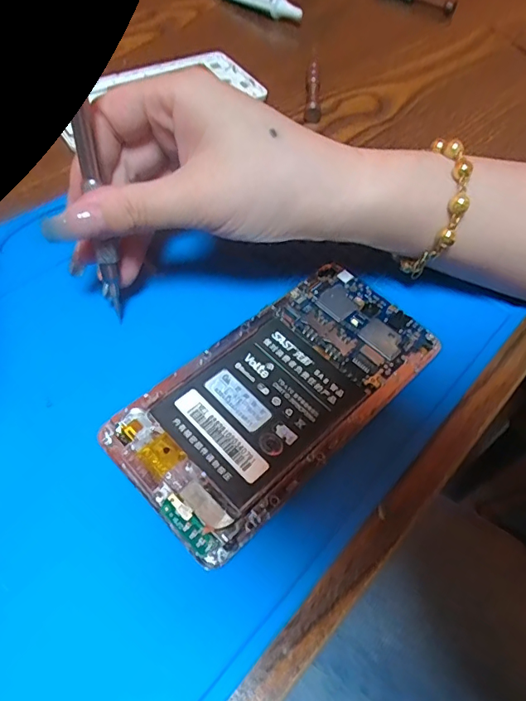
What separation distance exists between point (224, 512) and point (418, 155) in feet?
0.54

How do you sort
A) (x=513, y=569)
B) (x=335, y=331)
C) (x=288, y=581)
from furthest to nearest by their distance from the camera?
(x=513, y=569), (x=335, y=331), (x=288, y=581)

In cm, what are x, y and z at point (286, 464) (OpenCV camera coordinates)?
(0.9, 4.3, 18.9)

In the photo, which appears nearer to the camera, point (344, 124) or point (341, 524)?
point (341, 524)

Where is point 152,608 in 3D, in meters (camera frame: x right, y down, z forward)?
(-0.037, 0.087, 0.169)

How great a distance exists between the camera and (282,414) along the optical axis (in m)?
0.20

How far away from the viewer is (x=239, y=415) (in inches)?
7.92

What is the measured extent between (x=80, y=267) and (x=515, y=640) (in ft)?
1.08

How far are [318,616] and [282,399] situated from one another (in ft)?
0.26

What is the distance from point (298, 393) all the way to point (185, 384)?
47 mm

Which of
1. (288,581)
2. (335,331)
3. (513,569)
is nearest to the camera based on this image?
(288,581)

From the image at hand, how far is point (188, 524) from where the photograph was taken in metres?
0.17

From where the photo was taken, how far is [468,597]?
1.024ft

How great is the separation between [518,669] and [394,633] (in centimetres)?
7.8

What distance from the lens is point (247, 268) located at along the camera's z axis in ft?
0.83

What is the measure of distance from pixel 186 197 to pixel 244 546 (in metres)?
0.13

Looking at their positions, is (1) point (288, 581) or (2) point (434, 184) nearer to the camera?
(1) point (288, 581)

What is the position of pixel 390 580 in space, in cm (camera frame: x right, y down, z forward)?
(7.8, 14.1, 30.6)

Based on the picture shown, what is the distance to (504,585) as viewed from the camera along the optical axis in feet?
1.04

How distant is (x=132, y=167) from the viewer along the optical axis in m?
0.21

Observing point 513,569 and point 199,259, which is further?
point 513,569

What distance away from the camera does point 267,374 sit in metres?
0.21

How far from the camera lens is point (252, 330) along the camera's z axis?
22.4cm
